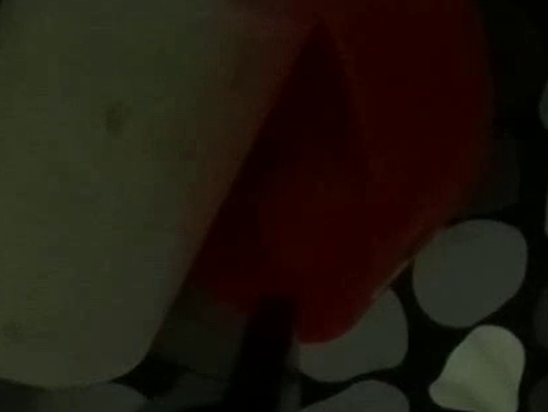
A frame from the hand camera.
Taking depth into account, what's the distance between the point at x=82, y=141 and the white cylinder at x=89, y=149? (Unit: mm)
2 millimetres.
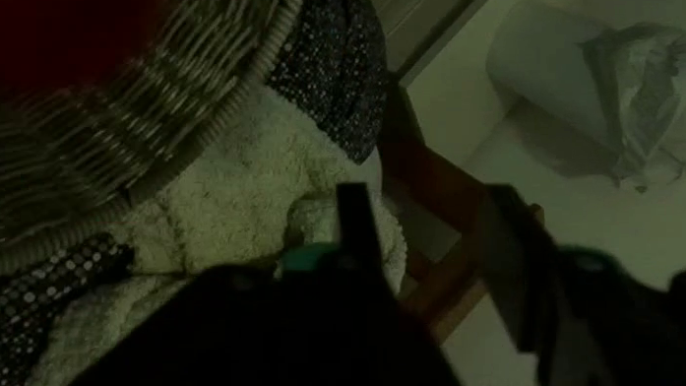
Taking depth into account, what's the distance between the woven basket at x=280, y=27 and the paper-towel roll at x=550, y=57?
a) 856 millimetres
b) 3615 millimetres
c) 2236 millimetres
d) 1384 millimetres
a
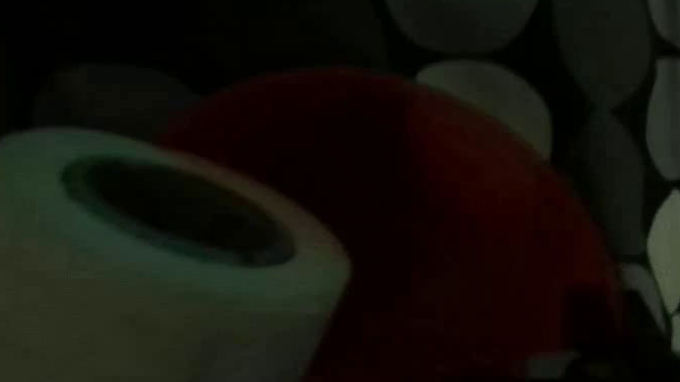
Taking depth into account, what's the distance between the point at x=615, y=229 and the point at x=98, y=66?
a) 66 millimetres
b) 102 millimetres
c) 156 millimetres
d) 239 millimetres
c
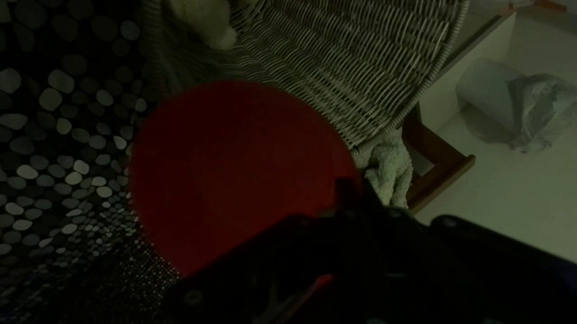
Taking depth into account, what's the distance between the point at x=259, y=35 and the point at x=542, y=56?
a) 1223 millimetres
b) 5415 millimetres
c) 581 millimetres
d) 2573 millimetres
a
